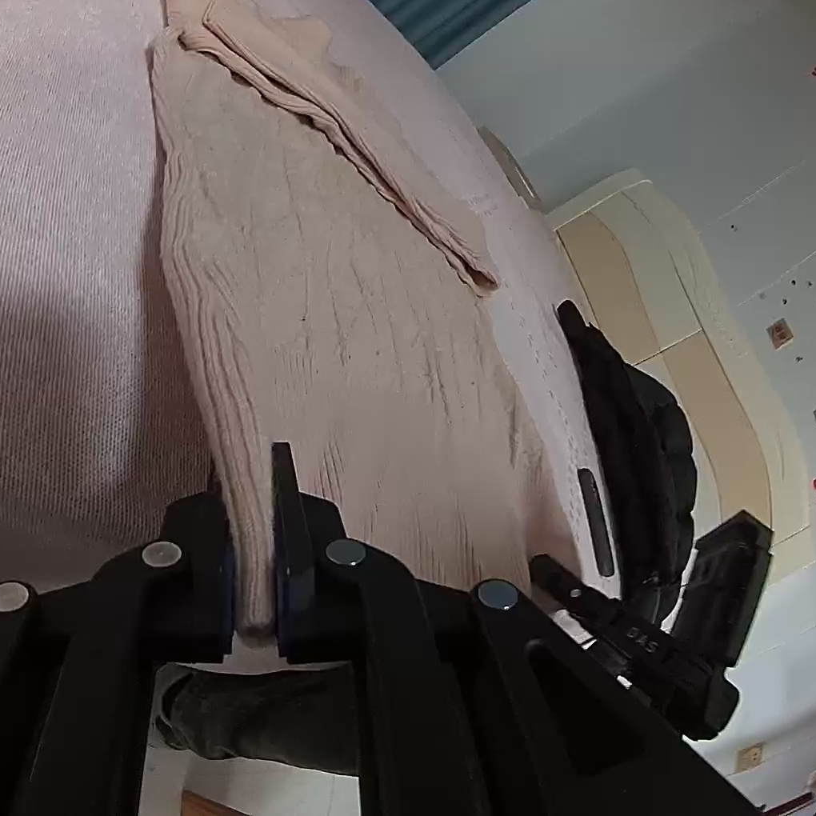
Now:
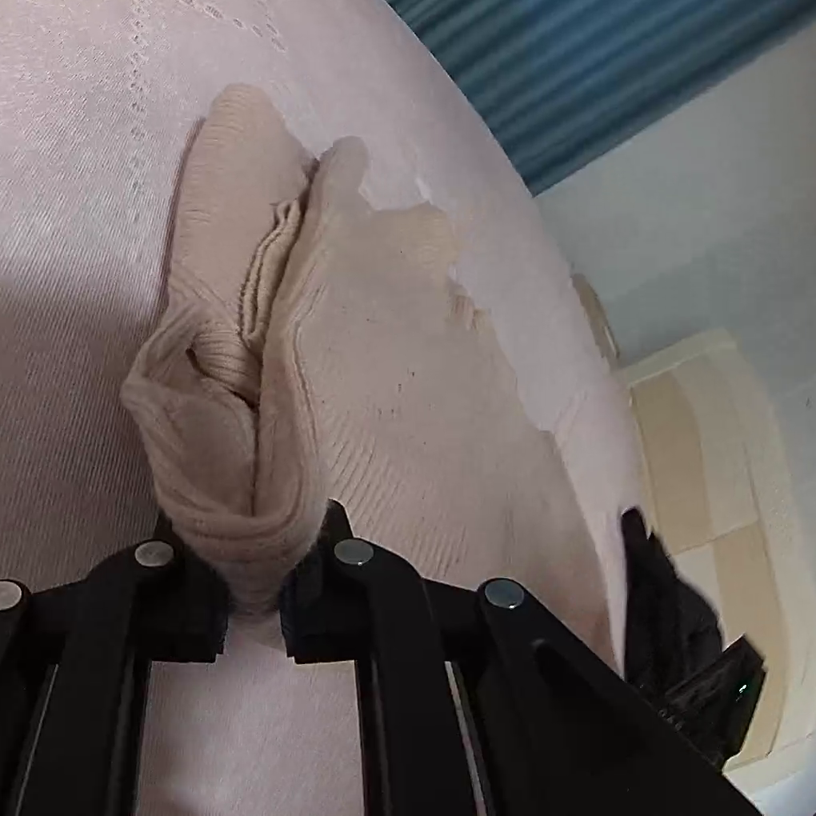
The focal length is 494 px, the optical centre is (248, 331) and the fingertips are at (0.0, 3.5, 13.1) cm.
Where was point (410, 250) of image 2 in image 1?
[302, 41]
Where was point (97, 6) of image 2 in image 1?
out of view
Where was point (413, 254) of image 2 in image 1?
[305, 44]
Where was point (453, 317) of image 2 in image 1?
[340, 81]
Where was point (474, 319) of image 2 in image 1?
[356, 83]
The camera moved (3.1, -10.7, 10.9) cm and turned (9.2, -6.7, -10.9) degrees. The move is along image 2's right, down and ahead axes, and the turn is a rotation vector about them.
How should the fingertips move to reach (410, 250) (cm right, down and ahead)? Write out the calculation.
Match in image 1: (302, 41)
Lens distortion: too large to triangulate
Depth by eye: about 27.7 cm
Right of the camera: about 9.5 cm
Down from the camera: about -4.8 cm
Offset = (right, down, depth) - fingertips = (9.5, -4.8, 27.7) - (0.0, 3.5, 13.1) = (9.5, -8.3, 14.6) cm
Is that point where the fingertips would close? no
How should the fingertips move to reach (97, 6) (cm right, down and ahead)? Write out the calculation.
Match in image 1: out of view, so can't triangulate
Depth by eye: about 18.3 cm
Right of the camera: about -6.9 cm
Down from the camera: about -14.9 cm
Offset = (right, down, depth) - fingertips = (-6.9, -14.9, 18.3) - (0.0, 3.5, 13.1) = (-6.9, -18.4, 5.2) cm
Is that point where the fingertips would close? no
